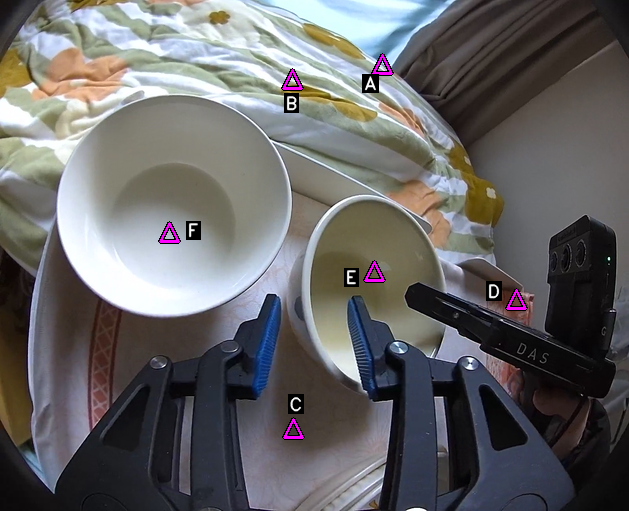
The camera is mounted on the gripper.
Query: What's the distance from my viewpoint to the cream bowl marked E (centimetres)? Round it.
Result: 19 centimetres
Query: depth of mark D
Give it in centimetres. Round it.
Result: 37 centimetres
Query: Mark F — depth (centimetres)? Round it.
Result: 13 centimetres
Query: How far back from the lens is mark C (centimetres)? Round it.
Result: 13 centimetres
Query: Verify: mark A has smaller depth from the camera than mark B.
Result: no
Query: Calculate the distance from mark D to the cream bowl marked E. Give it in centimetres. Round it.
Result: 43 centimetres
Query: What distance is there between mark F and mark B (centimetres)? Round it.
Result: 58 centimetres
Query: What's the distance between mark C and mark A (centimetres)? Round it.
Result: 124 centimetres
